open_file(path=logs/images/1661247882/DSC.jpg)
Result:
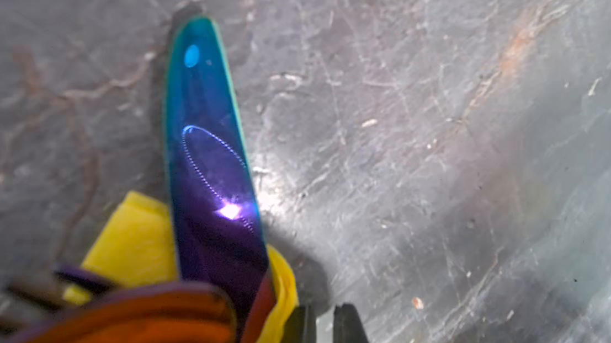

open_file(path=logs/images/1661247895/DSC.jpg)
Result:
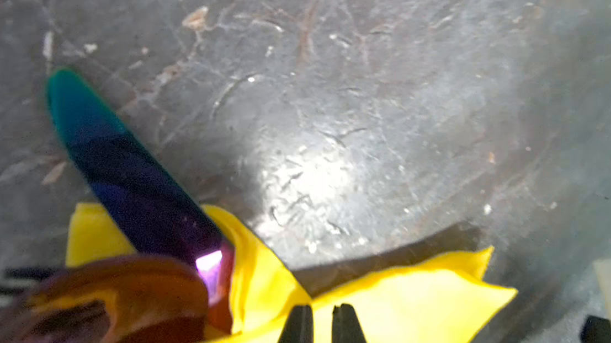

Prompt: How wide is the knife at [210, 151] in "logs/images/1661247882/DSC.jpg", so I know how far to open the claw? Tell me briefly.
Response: Approximately 15 mm.

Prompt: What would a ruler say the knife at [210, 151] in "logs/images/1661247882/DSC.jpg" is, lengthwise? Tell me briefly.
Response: About 52 mm.

